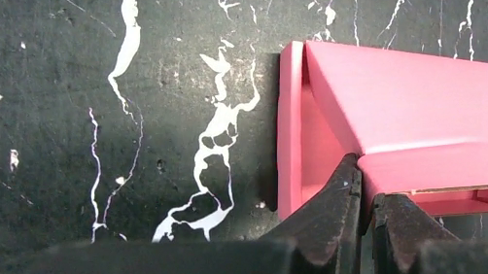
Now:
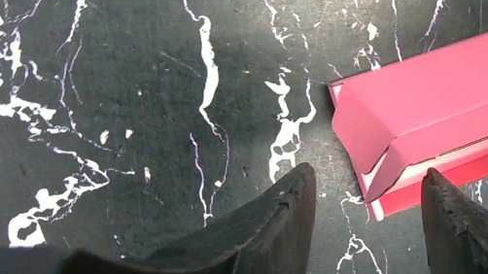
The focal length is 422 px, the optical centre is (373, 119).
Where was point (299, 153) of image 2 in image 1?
[235, 147]
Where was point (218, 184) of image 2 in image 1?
[120, 181]
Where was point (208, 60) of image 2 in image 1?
[129, 18]
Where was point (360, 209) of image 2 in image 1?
hidden
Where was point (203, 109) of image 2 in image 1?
[113, 78]
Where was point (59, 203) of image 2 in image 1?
out of view
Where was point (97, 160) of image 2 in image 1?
out of view
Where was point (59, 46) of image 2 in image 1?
out of view
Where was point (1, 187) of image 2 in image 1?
out of view
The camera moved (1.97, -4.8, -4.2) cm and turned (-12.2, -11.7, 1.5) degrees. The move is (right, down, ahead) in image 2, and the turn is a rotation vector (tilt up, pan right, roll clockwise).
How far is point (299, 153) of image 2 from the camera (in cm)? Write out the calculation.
Same point in image 1: (235, 147)
Lens distortion: small
Without the rotation = (235, 147) rotated by (12.2, 11.7, -1.5) degrees = (325, 59)
Shift in y = 59 - 153 = -94 px
Pixels from centre = 59 - 119 = -60 px
Depth = (focal length * move down - pixels from centre * move ahead) / shift = (422 * (-4.8) - (-60) * (-4.2)) / (-94) = (-2025.6 - 252) / (-94) = -2277.6 / (-94) = 24.2 cm
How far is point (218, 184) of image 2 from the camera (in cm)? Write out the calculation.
Same point in image 1: (120, 181)
Lens distortion: small
Without the rotation = (120, 181) rotated by (12.2, 11.7, -1.5) degrees = (228, 94)
Shift in y = 94 - 184 = -90 px
Pixels from centre = 94 - 119 = -25 px
Depth = (focal length * move down - pixels from centre * move ahead) / shift = (422 * (-4.8) - (-25) * (-4.2)) / (-90) = (-2025.6 - 105) / (-90) = -2130.6 / (-90) = 23.7 cm
